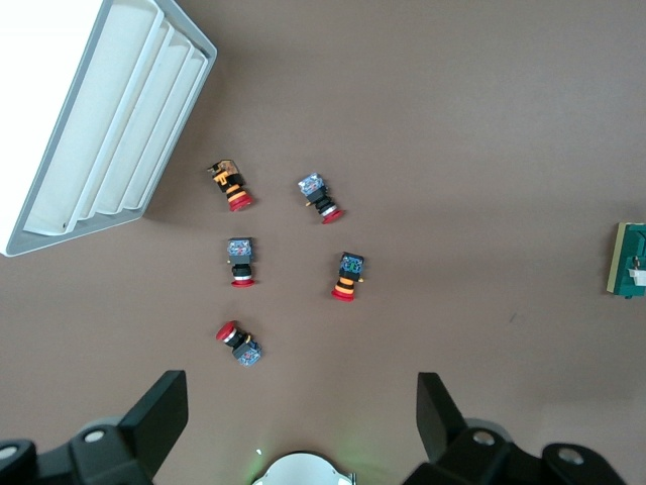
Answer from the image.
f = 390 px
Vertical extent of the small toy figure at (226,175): 0.04 m
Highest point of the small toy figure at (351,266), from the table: 0.03 m
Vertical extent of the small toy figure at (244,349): 0.03 m
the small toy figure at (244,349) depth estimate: 0.65 m
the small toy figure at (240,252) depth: 0.61 m
